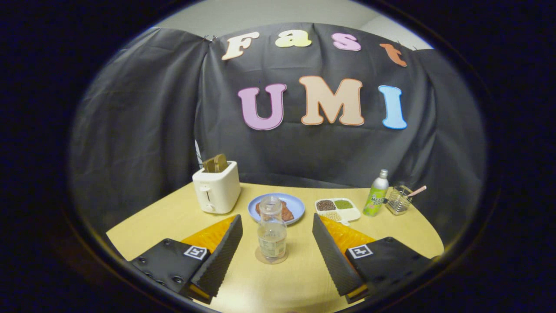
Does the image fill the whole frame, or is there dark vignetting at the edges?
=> There's heavy black vignetting around a rounded fisheye view.
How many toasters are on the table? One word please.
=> One
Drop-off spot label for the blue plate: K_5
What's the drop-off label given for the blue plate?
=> It's K_5
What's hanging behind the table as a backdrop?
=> Black fabric
When you look at this picture and think about how far things are from the camera, which would you say is nearer, the spot at (271, 259) or the point at (262, 56)? Answer in a sentence.
=> In this photo, of the spot at (271, 259) and the point at (262, 56), the one closer to the camera is the spot at (271, 259).
Along the viewing direction, how far away is the point at (355, 157)? Answer in a sentence.
=> The distance from the camera to the point at (355, 157) is 0.680 m.
